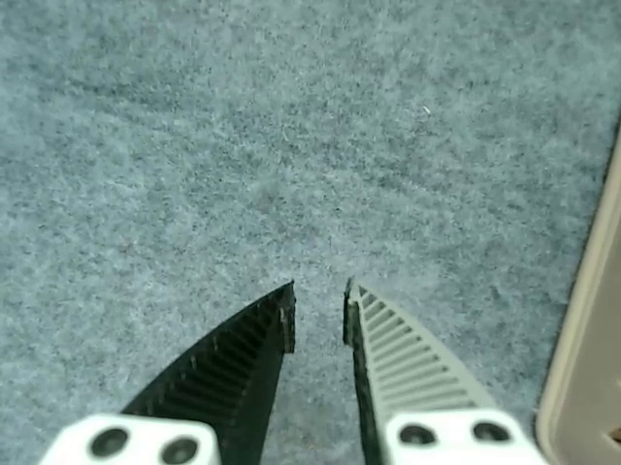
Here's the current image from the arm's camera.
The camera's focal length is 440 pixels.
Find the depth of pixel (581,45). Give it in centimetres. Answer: 13.9cm
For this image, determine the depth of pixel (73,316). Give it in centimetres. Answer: 15.1cm
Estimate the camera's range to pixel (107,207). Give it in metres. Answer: 0.147m
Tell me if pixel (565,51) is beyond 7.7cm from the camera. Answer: yes
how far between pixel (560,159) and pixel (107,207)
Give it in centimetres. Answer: 14.9cm
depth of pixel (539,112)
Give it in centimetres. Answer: 14.1cm
